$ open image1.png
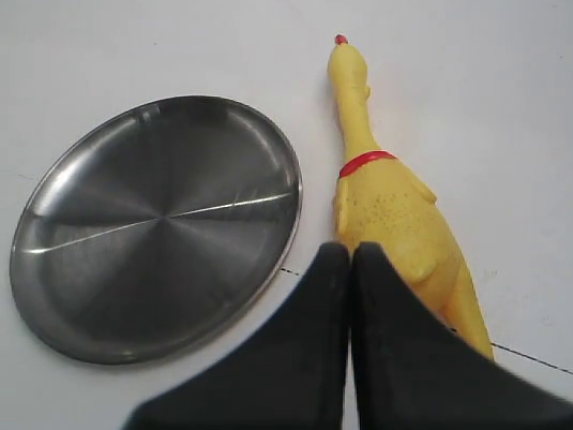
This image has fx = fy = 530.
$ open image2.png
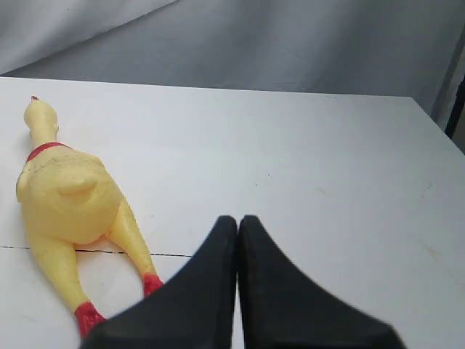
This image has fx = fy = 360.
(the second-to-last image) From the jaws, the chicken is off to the right as seen in the photo.
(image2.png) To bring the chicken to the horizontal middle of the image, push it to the right.
